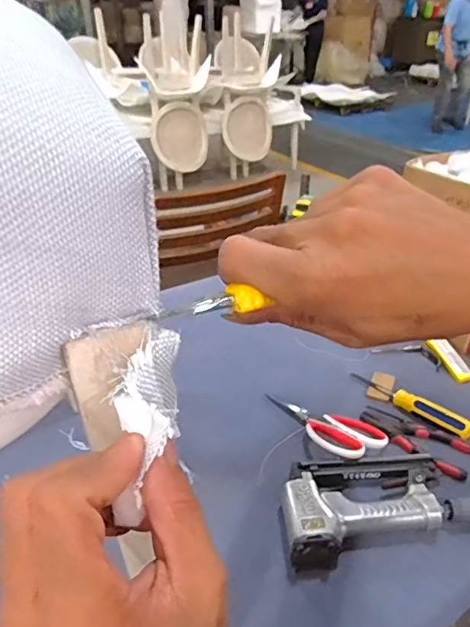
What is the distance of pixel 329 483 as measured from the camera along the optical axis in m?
0.59

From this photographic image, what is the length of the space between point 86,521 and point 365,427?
0.57 m

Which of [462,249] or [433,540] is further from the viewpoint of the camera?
[433,540]

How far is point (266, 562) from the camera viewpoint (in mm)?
531

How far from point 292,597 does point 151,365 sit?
38.7 centimetres

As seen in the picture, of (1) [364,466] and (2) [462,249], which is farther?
(1) [364,466]

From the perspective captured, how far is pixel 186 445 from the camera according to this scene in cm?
66.3

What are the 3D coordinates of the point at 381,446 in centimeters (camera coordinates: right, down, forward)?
(18.9, 17.3, 64.6)

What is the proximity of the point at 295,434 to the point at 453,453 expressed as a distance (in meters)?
0.21

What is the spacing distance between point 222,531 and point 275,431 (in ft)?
0.54

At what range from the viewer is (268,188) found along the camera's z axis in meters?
1.61

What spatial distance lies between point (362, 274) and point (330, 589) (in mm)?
406

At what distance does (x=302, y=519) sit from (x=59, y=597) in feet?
1.34

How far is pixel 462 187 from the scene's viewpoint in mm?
985

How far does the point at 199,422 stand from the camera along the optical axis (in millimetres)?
714

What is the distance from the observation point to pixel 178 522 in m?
0.20

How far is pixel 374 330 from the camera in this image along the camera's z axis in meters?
0.24

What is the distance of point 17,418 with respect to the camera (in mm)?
226

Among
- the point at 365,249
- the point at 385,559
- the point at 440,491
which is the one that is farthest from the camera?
the point at 440,491

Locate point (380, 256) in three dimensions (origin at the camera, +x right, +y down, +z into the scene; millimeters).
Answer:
(63, -24, 222)

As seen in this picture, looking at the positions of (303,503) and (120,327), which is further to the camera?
(303,503)

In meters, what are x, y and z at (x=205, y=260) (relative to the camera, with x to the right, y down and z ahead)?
(-0.087, -0.157, 1.664)

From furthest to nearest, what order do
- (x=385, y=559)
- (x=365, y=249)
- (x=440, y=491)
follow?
1. (x=440, y=491)
2. (x=385, y=559)
3. (x=365, y=249)
